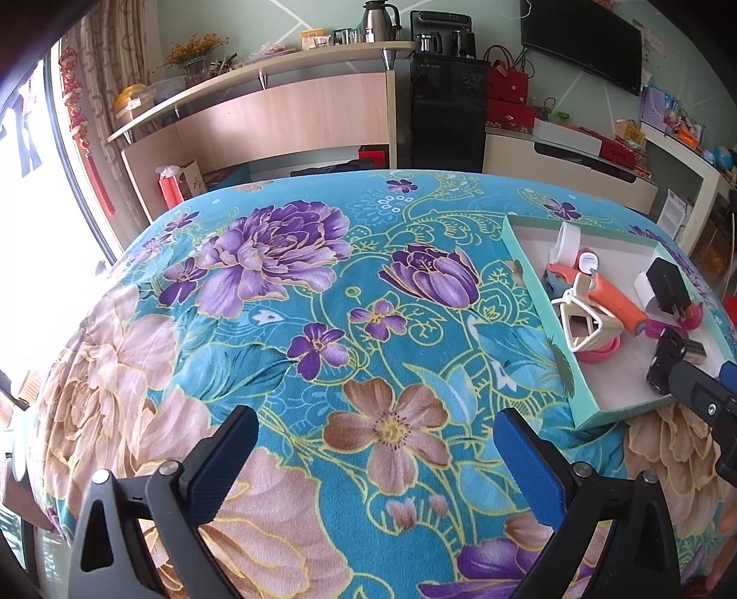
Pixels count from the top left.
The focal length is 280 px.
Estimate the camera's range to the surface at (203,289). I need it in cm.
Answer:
Somewhere near 25.7 centimeters.
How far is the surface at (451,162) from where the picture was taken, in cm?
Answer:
It's roughly 111.0 centimeters from the lens.
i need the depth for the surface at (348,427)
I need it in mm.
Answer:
That's 163 millimeters.
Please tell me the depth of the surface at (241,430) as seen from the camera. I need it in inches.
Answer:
3.7 inches from the camera.
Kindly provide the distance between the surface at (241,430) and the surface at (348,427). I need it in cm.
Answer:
Roughly 8.1 centimeters.
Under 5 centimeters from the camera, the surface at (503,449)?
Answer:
No.
